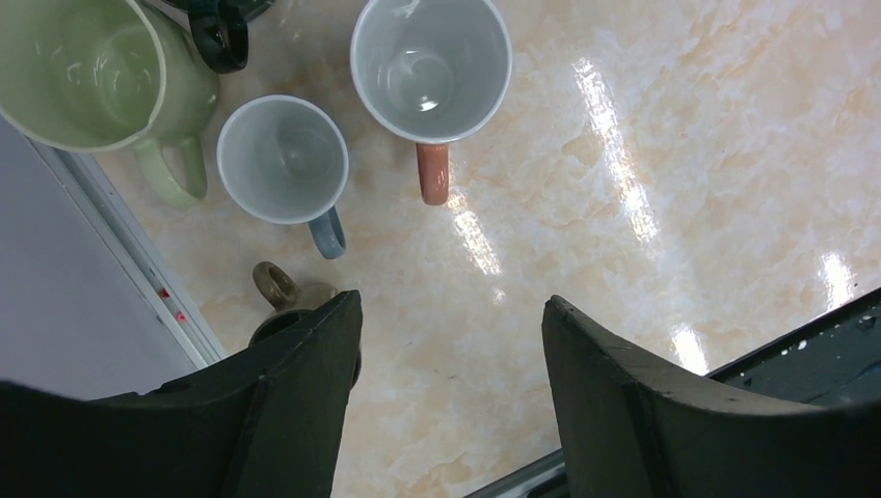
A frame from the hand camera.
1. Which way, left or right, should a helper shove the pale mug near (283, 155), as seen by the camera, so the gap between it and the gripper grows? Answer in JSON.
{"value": "left"}
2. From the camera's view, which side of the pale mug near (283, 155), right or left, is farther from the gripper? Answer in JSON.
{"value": "left"}
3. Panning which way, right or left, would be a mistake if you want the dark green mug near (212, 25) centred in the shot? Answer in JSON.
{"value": "right"}
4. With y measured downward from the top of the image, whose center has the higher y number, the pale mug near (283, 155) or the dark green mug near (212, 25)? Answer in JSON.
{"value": "the pale mug"}
